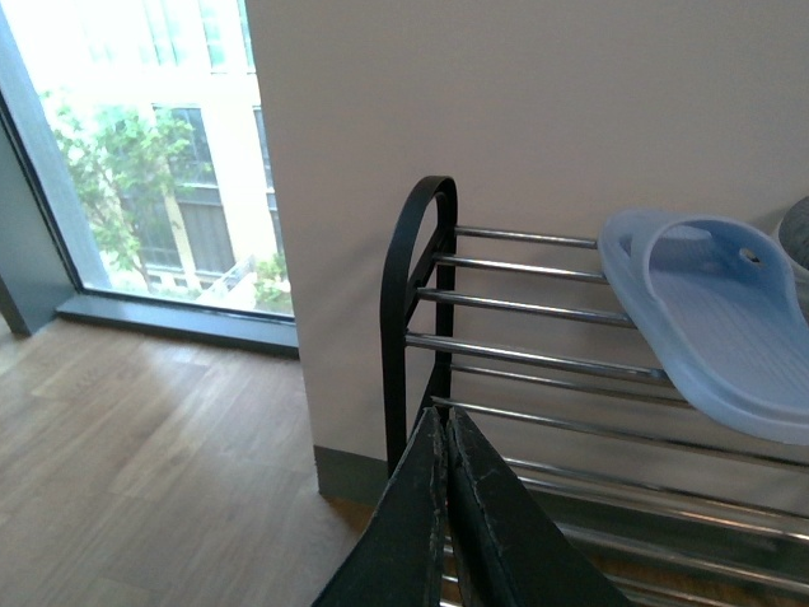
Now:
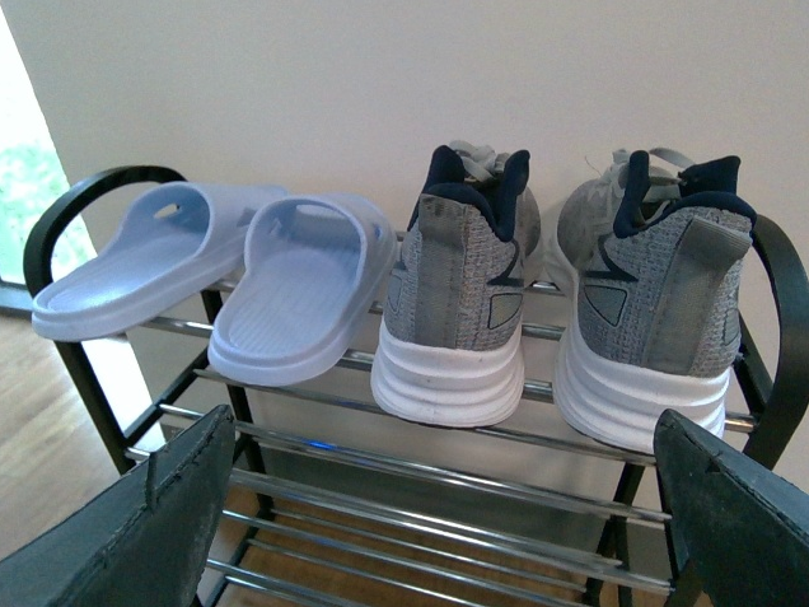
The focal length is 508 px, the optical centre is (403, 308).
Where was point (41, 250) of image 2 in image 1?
moved
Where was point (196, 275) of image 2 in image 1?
moved
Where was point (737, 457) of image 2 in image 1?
on the gripper
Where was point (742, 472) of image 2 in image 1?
on the gripper
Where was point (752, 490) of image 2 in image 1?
on the gripper
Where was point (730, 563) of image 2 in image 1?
on the gripper
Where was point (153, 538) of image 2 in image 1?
on the gripper
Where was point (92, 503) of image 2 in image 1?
on the gripper
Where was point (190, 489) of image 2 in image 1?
on the gripper
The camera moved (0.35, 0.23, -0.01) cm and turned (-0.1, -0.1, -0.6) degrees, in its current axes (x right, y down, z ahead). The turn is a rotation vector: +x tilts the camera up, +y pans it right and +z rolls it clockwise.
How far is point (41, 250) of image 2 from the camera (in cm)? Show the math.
Same point in image 1: it moved, so can't triangulate
Depth ≈ 34.3 cm
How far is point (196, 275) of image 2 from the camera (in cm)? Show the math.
Same point in image 1: it moved, so can't triangulate
Depth ≈ 35.9 cm
